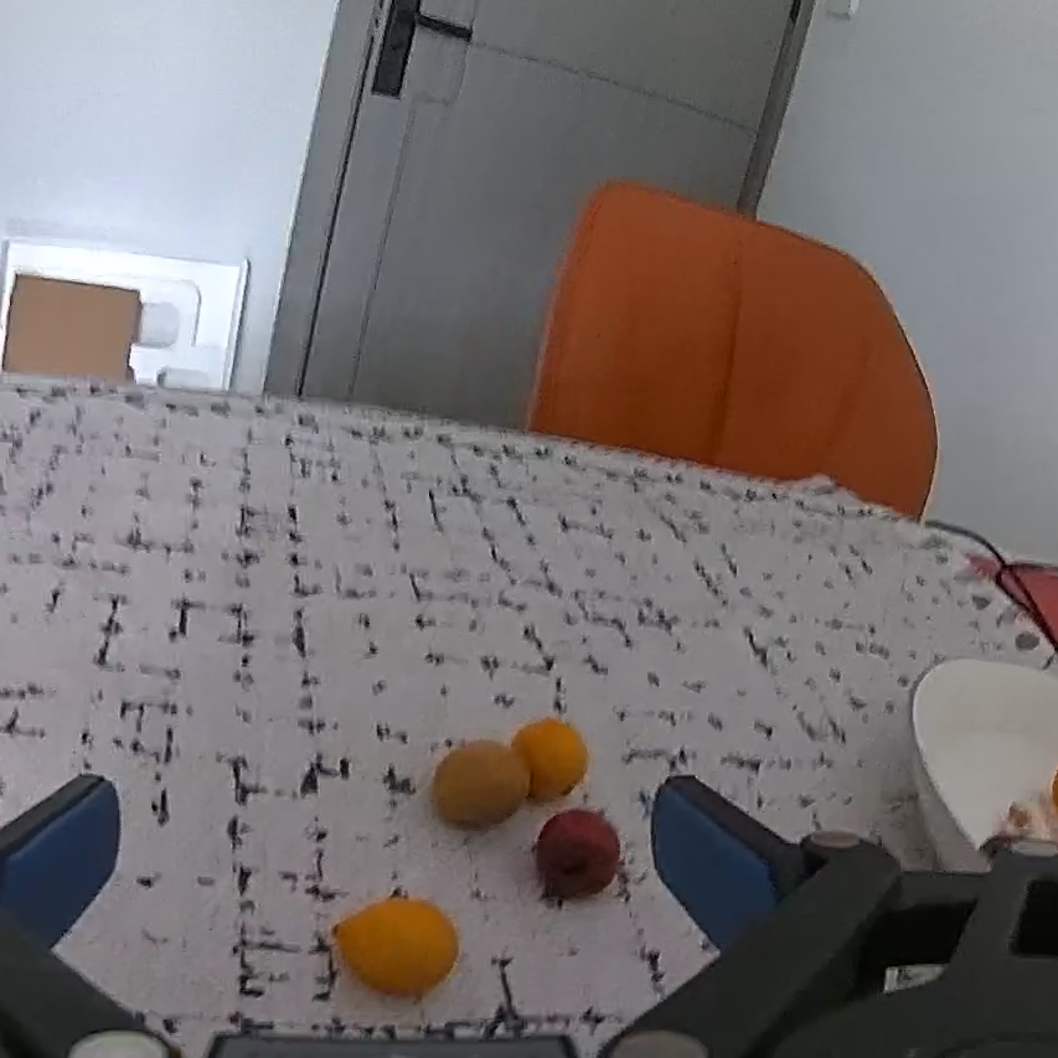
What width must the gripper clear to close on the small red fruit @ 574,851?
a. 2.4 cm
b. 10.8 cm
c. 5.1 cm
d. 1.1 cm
a
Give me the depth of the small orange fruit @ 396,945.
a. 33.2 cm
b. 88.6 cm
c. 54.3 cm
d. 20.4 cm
d
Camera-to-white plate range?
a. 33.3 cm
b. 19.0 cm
a
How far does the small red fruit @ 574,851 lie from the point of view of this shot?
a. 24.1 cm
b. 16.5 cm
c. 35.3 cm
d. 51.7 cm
a
